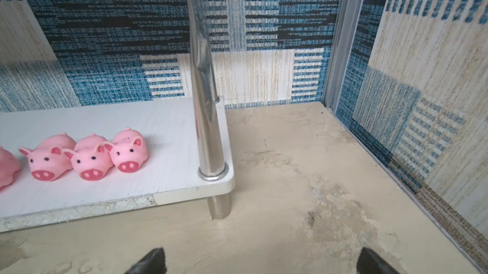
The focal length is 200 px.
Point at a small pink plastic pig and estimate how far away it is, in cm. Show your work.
Location: (49, 164)
Edges: (44, 139), (58, 176)
Size in the image = √((58 − 44)² + (176 − 139)²) = 40 px
True size ≈ 4.0 cm
Depth = focal length × true size ÷ size in the image = 200 × 4.0 ÷ 40 = 20.0 cm
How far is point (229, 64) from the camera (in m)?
0.439
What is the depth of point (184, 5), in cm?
36.8
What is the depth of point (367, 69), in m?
0.396
